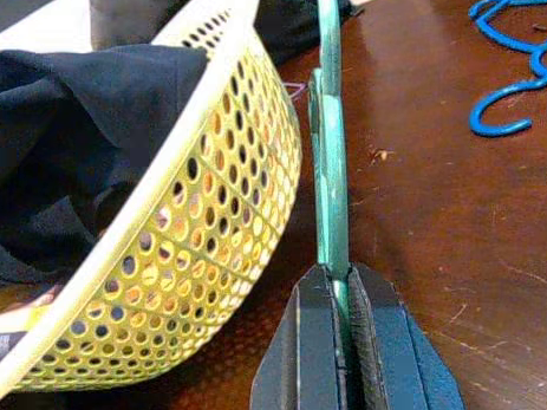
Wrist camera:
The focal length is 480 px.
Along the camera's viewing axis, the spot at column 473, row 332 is 18.8 cm out.
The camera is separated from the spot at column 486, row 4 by 44.7 cm.
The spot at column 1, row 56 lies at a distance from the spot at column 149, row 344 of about 19.9 cm.
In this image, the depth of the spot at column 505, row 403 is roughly 15.9 cm.
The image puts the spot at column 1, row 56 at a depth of 28.8 cm.
